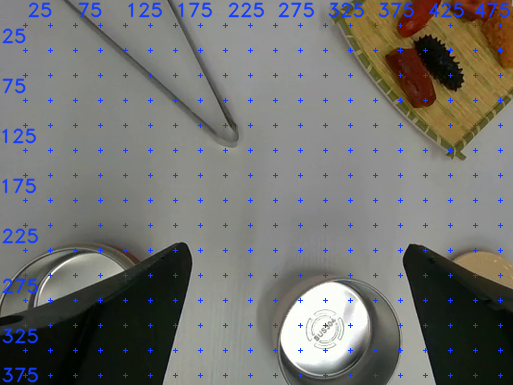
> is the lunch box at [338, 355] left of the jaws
no
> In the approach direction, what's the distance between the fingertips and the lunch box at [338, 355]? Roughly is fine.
2 inches
